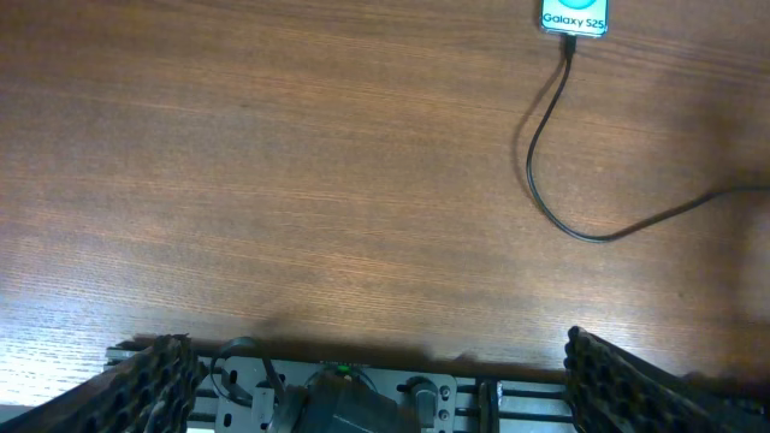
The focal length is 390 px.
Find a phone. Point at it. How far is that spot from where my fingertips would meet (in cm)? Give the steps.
Where the fingertips would meet: at (382, 355), depth ≈ 9.5 cm
Phone: at (573, 17), depth ≈ 39.9 cm
Ahead = object depth - fingertip depth = 39.9 - 9.5 = 30.4 cm
Right of the fingertips ≈ 19.4 cm
Down from the fingertips ≈ -24.0 cm
Total distance = √(ahead² + right² + down²) = √(30.4² + 19.4² + (-24.0)²) = 43.3 cm
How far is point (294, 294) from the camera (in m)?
0.361
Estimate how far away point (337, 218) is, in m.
0.370
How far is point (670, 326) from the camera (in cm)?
38.6
